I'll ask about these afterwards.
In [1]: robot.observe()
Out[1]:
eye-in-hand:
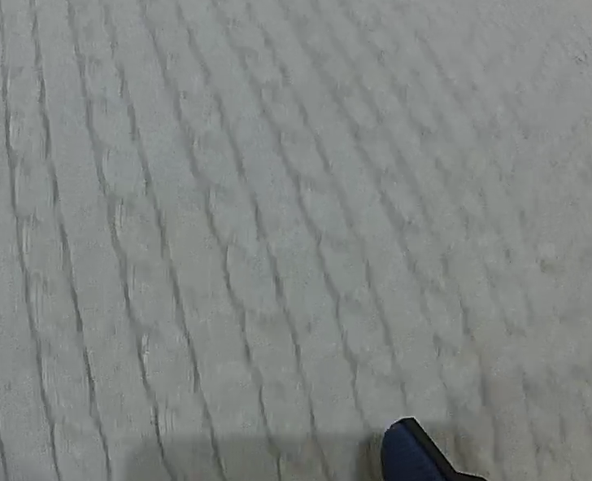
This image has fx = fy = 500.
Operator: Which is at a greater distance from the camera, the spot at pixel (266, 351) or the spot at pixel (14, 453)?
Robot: the spot at pixel (266, 351)
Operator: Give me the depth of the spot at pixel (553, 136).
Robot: 20 cm
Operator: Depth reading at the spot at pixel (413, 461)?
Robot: 10 cm
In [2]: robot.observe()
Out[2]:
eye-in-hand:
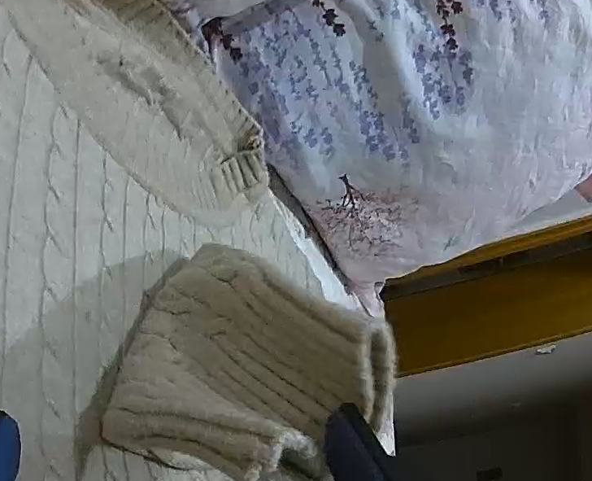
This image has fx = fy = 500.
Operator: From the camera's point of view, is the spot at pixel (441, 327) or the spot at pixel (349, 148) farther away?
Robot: the spot at pixel (441, 327)
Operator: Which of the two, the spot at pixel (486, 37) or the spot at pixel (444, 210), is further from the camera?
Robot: the spot at pixel (444, 210)
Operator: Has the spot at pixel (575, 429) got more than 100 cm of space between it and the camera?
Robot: yes
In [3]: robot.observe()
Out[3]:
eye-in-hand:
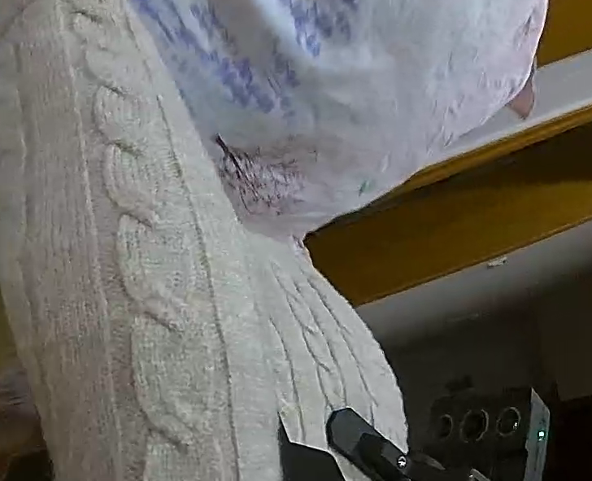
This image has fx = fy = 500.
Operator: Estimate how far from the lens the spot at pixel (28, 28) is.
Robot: 11 cm
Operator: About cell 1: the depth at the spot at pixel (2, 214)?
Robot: 12 cm
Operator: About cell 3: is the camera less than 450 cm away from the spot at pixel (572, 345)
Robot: yes
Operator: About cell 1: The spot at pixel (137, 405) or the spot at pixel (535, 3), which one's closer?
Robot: the spot at pixel (137, 405)
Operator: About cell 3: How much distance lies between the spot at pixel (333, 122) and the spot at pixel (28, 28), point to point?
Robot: 27 cm
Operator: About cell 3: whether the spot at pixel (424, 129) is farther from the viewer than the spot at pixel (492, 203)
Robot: no
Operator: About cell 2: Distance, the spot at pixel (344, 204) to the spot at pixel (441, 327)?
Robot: 146 cm
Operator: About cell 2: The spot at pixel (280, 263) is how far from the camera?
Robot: 36 cm
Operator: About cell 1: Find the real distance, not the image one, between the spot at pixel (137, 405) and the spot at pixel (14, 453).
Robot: 3 cm
